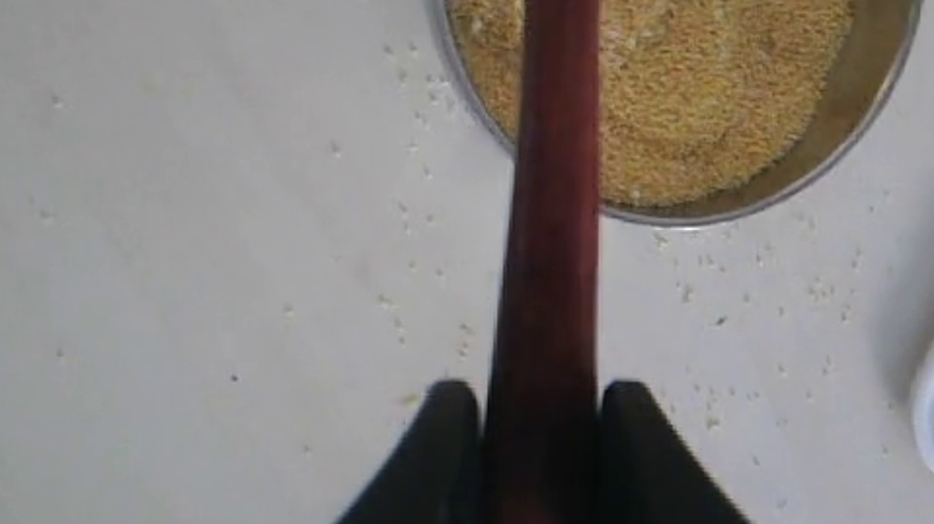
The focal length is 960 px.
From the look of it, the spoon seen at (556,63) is 10.6 centimeters from the camera.
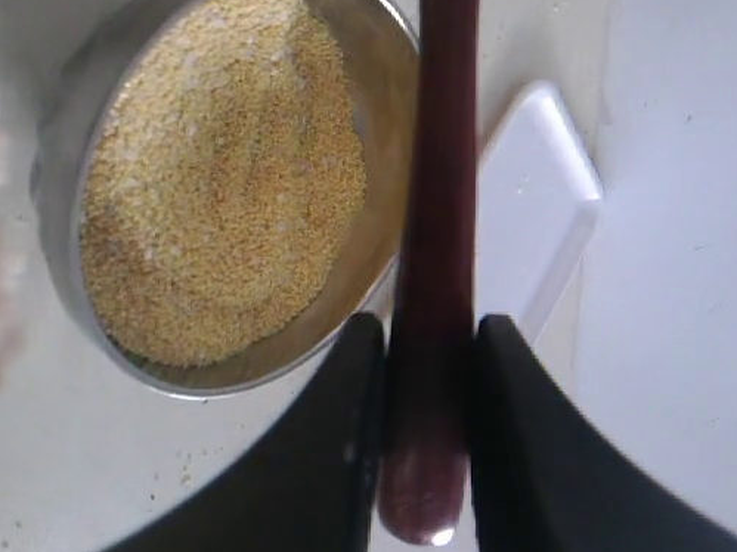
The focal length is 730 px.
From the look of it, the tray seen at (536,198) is 50.0 centimeters from the camera.
